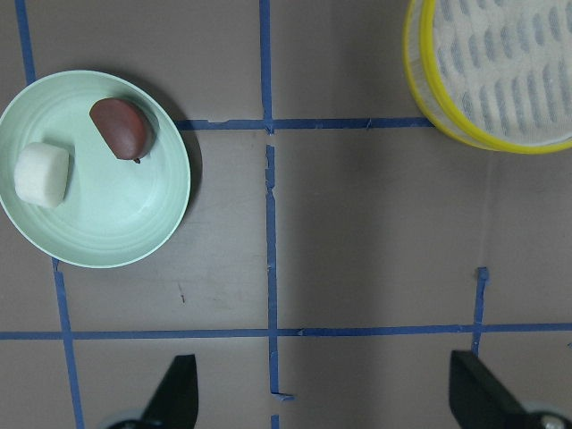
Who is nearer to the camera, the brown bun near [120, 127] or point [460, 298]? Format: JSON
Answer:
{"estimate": "brown bun near [120, 127]"}
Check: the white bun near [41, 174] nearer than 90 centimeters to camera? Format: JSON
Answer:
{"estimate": true}
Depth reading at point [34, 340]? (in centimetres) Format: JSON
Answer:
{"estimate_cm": 48.6}
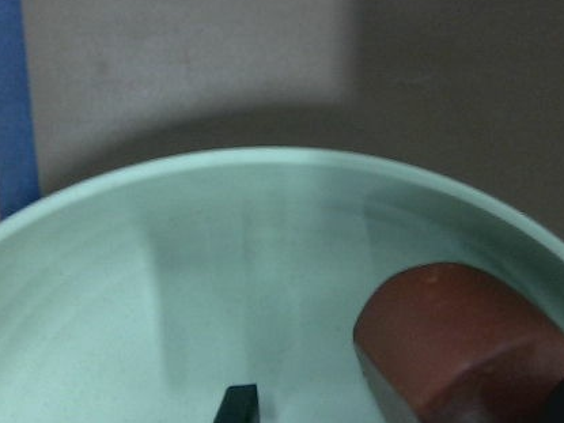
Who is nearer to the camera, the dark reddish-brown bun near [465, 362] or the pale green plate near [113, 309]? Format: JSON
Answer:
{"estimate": "dark reddish-brown bun"}
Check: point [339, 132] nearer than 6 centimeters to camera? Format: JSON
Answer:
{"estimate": false}
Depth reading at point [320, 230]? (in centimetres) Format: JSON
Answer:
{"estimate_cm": 14.8}
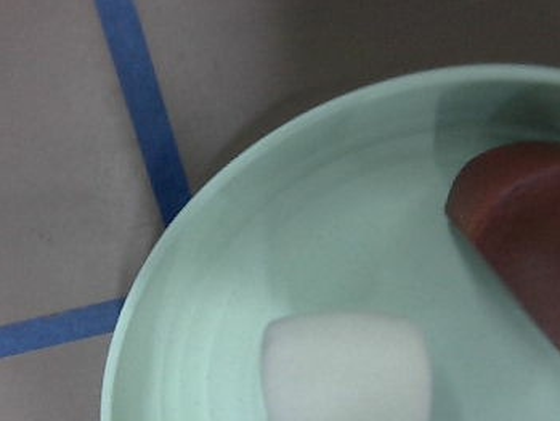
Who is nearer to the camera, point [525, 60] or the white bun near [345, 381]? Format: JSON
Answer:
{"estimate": "white bun near [345, 381]"}
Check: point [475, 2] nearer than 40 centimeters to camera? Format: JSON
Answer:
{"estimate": true}
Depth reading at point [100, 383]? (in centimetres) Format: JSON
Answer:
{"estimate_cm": 22.7}
